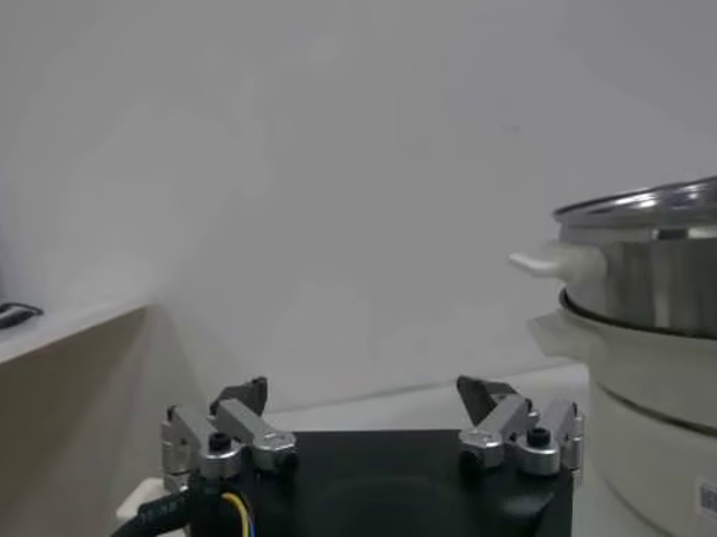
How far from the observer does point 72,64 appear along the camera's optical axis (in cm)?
64.2

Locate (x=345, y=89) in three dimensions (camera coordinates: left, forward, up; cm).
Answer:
(1.8, 63.2, 23.5)

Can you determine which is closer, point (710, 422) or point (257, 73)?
point (710, 422)

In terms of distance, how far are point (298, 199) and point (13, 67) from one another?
0.441 meters

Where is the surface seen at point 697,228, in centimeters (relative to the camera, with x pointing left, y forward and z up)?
(-17.8, 25.8, 2.1)

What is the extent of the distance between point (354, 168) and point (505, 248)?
0.229m

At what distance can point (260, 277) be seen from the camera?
0.662m

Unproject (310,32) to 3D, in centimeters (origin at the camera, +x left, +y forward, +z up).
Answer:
(6.4, 62.6, 30.8)

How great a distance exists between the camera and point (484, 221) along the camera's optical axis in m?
0.644

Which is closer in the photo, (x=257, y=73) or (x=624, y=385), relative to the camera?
(x=624, y=385)

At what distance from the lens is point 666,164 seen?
2.060ft

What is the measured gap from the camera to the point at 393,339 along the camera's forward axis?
667mm

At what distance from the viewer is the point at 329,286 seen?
660 mm

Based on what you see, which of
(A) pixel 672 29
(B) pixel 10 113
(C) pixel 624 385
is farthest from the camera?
(B) pixel 10 113

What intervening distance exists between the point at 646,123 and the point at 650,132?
0.013 m

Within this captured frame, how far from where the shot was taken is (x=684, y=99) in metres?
0.618

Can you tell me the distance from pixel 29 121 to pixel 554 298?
76.5cm

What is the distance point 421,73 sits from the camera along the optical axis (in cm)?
62.6

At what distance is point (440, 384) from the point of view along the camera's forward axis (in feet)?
2.207

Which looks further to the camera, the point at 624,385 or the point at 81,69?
the point at 81,69

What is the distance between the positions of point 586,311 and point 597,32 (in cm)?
44.8

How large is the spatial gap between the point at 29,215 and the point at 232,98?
0.340 m

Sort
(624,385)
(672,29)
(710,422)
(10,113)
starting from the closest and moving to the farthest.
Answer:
(710,422) < (624,385) < (672,29) < (10,113)
